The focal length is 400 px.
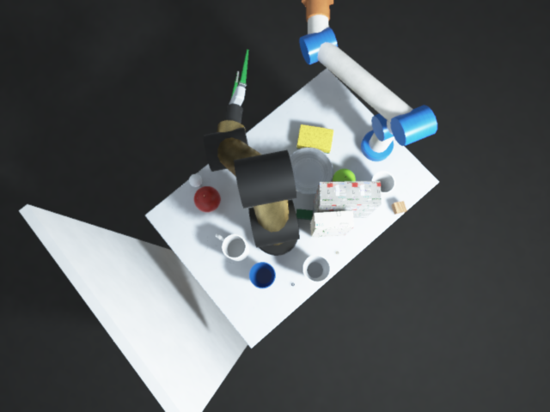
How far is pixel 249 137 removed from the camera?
127.9cm

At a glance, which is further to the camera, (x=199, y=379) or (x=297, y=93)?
(x=297, y=93)

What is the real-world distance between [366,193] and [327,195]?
98 mm

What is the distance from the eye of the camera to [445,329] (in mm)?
1855

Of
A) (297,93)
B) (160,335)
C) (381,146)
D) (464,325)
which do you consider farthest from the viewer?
(464,325)

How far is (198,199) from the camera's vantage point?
1175 mm

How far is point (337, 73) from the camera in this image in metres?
1.036

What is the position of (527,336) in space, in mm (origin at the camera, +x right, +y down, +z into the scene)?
(1149, 597, 1838)

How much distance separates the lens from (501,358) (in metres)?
1.824

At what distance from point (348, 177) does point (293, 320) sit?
94.5 cm

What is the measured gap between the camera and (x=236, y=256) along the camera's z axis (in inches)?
47.34

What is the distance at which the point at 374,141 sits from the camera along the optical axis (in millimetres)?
1171

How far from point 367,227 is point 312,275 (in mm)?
220

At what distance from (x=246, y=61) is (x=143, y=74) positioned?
1198mm

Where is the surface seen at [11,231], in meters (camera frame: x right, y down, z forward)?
(-1.310, 0.126, 2.008)

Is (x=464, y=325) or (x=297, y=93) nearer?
(x=297, y=93)

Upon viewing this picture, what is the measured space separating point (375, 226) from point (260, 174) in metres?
0.541

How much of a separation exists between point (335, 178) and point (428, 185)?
29.2 centimetres

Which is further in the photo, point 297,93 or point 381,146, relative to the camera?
point 297,93

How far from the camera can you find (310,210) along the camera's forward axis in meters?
1.200

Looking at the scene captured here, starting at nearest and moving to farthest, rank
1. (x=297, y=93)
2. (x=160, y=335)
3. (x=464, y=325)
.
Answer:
(x=160, y=335) → (x=297, y=93) → (x=464, y=325)

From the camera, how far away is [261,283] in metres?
1.181

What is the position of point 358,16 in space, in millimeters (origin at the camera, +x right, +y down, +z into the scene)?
(454, -1026, 2185)
